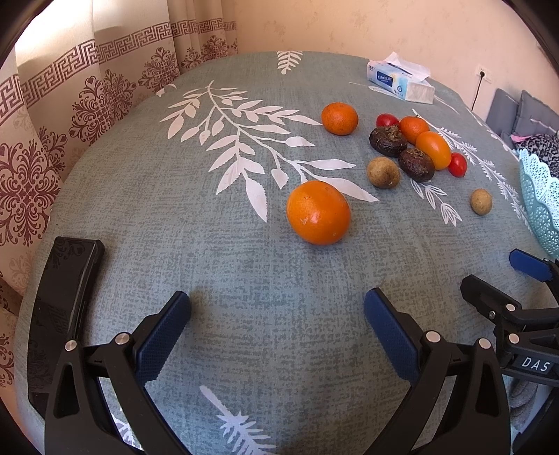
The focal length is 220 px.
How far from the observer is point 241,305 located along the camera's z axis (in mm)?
109

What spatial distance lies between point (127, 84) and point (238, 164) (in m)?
0.451

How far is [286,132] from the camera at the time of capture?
0.687 feet

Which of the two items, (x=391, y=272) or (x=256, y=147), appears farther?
(x=256, y=147)

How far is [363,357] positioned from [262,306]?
0.060 meters

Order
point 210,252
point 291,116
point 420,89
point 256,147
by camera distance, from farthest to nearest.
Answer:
point 420,89 → point 291,116 → point 256,147 → point 210,252

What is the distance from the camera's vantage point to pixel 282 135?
0.206 meters

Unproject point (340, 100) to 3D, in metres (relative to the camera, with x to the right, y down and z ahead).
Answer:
(0.091, -0.187, 0.260)

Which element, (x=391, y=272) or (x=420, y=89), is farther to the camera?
(x=420, y=89)

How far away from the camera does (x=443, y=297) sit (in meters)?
0.103

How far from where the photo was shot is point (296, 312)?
0.348 ft

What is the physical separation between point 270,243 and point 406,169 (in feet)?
0.467

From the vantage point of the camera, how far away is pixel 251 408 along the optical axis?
3.02 inches

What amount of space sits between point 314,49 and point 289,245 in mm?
1148

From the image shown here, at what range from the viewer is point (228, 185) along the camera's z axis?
0.164m

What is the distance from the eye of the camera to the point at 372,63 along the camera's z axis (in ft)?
1.022

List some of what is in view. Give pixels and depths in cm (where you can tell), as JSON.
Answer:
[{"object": "tangerine", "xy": [339, 118], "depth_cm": 18.8}, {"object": "large orange", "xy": [318, 212], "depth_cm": 11.2}, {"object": "black phone", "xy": [66, 300]}, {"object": "grey-green tablecloth", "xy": [175, 217], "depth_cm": 14.5}]

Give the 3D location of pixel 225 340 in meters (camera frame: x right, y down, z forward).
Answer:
(-0.026, 0.056, 0.098)
